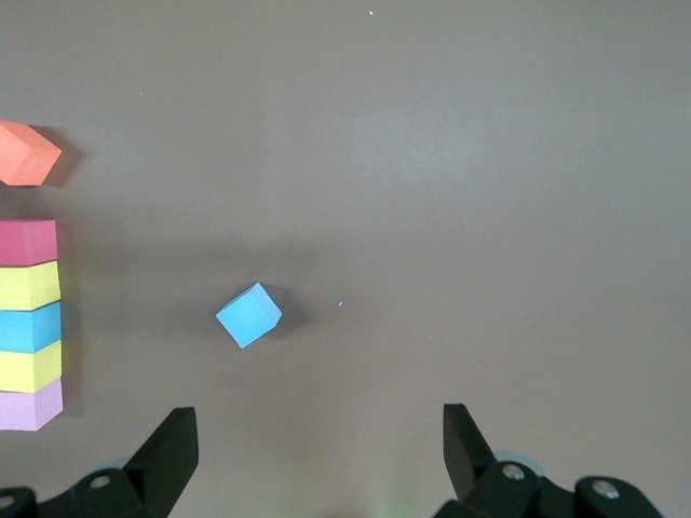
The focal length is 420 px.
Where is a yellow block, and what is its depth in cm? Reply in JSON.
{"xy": [29, 288], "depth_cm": 57.3}
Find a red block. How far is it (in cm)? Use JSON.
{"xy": [27, 155], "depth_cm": 54.3}
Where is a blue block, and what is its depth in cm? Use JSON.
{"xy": [251, 315], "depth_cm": 57.5}
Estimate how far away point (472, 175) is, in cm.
59.6
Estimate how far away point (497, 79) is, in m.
0.57
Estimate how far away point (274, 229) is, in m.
0.61
